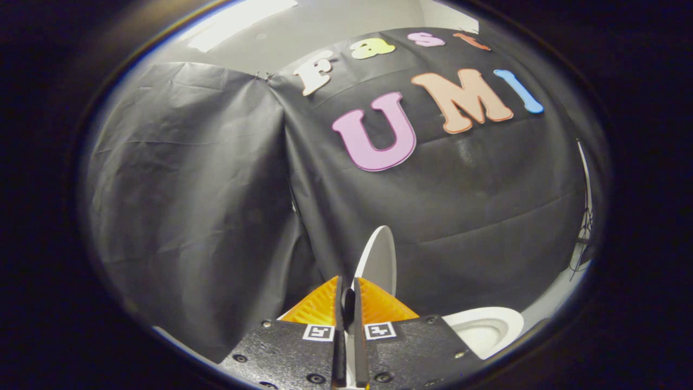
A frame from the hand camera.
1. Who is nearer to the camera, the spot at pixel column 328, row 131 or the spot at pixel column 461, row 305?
spot at pixel column 461, row 305
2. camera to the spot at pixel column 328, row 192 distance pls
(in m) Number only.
0.653
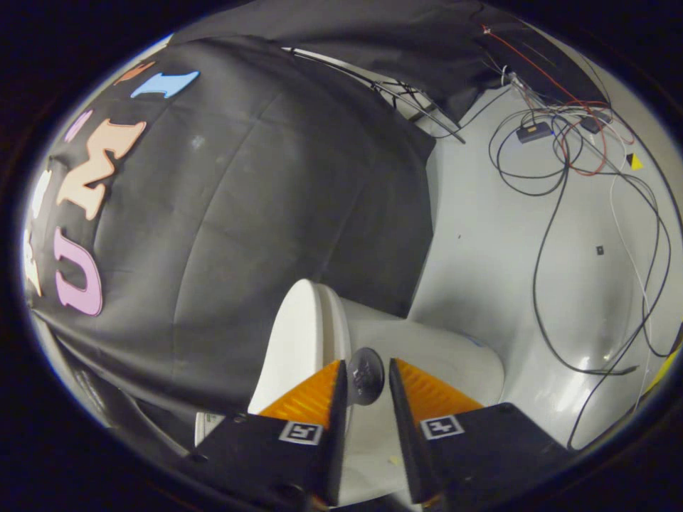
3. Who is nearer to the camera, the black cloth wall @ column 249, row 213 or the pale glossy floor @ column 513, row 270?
pale glossy floor
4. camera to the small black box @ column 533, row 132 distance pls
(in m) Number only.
0.250
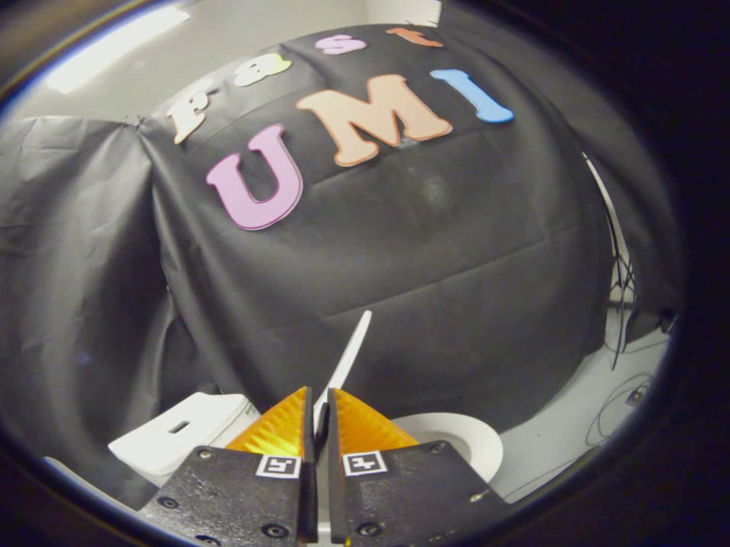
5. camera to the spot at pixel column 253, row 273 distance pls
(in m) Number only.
0.588
